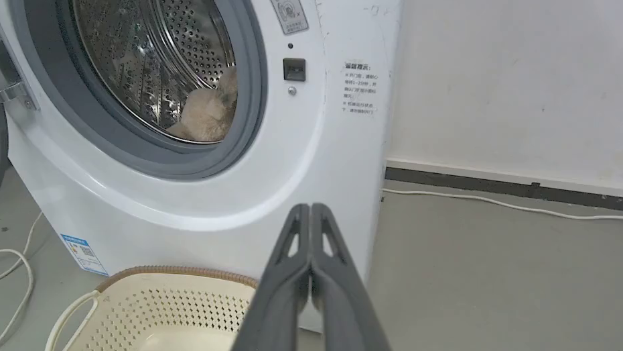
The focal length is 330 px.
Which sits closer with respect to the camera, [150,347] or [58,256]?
[150,347]

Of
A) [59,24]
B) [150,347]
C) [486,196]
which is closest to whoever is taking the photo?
[59,24]

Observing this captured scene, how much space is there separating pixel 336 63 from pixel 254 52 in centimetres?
8.9

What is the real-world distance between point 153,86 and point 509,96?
2.497 feet

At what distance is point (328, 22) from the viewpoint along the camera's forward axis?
0.283m

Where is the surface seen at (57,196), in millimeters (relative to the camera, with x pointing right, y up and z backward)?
(-441, -36, -547)

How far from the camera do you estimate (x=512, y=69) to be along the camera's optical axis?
0.741 meters

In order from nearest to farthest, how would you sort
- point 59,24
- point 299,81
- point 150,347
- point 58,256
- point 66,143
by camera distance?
point 299,81 < point 59,24 < point 66,143 < point 150,347 < point 58,256

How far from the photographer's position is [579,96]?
2.404 feet

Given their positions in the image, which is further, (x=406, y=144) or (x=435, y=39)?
(x=406, y=144)

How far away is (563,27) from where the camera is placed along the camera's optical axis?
0.674 m

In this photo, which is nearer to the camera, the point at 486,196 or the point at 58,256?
the point at 58,256

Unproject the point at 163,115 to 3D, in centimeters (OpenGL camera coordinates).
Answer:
(-26.9, 10.9, -59.1)

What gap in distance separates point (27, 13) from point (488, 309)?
0.863 meters

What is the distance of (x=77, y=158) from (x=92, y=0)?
0.235 m

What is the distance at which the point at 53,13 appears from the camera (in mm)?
424

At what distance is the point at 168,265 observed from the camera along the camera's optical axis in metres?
0.572

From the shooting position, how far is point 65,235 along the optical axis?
618 mm

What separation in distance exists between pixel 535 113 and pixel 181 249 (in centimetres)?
81.8

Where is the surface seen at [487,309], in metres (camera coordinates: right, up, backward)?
(0.344, -0.261, -0.635)

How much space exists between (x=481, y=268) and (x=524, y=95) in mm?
403

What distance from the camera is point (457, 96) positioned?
80.4 cm

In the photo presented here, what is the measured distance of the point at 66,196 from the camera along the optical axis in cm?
53.9
